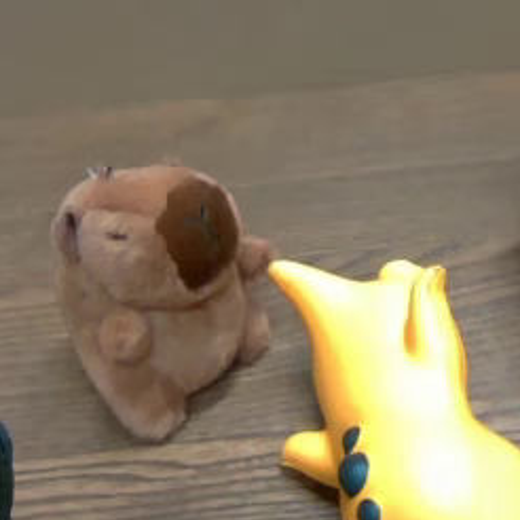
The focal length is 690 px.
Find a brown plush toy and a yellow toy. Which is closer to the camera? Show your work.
Brown plush toy: pixel (163, 263), depth ~ 25.8 cm
Yellow toy: pixel (434, 480), depth ~ 20.1 cm
Depths: 20.1 < 25.8
Closer: yellow toy
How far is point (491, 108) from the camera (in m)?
0.56
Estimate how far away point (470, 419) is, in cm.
22.7
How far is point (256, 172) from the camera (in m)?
0.49
